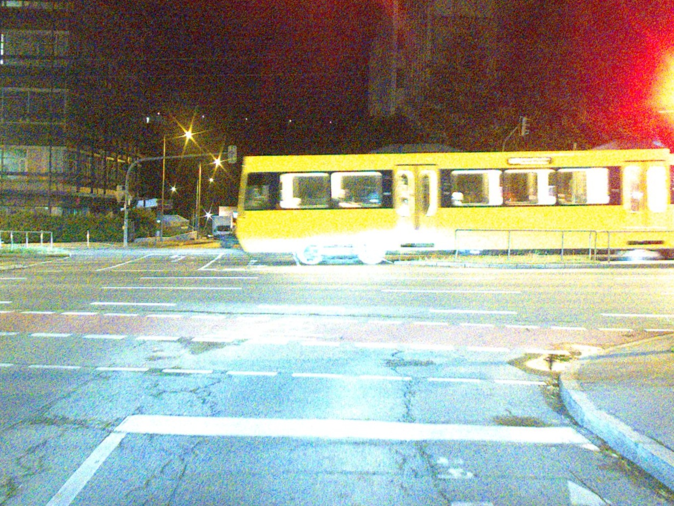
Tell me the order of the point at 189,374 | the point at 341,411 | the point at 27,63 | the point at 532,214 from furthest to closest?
the point at 27,63, the point at 532,214, the point at 189,374, the point at 341,411

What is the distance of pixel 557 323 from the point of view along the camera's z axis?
14073mm

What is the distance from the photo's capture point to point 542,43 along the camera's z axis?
55.5m

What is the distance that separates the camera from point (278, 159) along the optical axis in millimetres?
28356

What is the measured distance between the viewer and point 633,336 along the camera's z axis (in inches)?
493

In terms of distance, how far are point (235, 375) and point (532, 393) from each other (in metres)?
2.93

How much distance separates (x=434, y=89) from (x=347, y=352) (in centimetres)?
4701

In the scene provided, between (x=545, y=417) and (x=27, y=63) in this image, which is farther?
(x=27, y=63)

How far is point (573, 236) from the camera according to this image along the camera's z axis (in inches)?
1095

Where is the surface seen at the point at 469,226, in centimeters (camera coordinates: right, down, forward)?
(424, -80, 2799)

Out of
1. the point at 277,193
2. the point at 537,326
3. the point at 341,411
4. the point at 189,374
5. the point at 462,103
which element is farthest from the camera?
the point at 462,103

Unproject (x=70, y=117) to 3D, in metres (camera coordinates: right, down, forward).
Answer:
(-18.71, -9.06, 61.09)

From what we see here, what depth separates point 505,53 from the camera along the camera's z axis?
208 ft

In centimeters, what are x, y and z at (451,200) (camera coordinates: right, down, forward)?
(367, -162, 2806)

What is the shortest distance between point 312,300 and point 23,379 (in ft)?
29.0

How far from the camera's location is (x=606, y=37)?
53.9 m

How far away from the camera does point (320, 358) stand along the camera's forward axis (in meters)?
9.98

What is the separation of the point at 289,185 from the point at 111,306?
13.0 meters

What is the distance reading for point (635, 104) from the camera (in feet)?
179

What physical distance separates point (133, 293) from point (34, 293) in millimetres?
2193

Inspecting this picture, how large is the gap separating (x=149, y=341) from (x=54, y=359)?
1723 millimetres

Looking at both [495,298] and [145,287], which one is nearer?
[495,298]

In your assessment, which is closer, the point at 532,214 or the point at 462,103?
the point at 532,214
